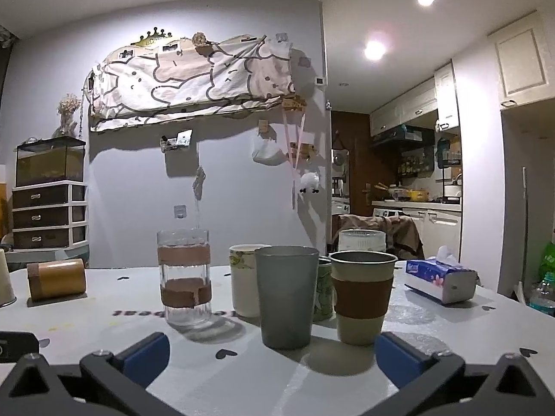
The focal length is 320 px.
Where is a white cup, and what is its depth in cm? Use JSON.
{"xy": [243, 261], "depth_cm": 45.1}
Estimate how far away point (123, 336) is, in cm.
39.4
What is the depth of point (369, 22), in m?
1.485
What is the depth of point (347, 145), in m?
3.565
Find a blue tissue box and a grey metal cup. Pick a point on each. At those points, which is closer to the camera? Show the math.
Blue tissue box: at (450, 284), depth ≈ 49.0 cm
Grey metal cup: at (286, 270), depth ≈ 35.0 cm
Compare the depths: 35.0 < 49.0
Closer: grey metal cup
